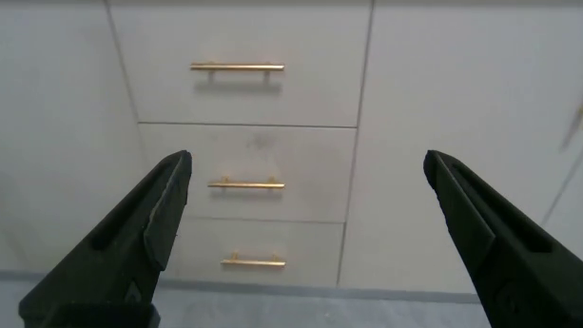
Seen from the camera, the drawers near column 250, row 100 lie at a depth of 518 mm.
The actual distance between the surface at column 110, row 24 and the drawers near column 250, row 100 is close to 242 mm.
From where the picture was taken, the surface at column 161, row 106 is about 533 mm away.
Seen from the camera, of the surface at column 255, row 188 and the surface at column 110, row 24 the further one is the surface at column 255, row 188.
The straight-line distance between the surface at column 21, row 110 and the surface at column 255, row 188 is 453 mm.
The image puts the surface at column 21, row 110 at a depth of 558 mm.
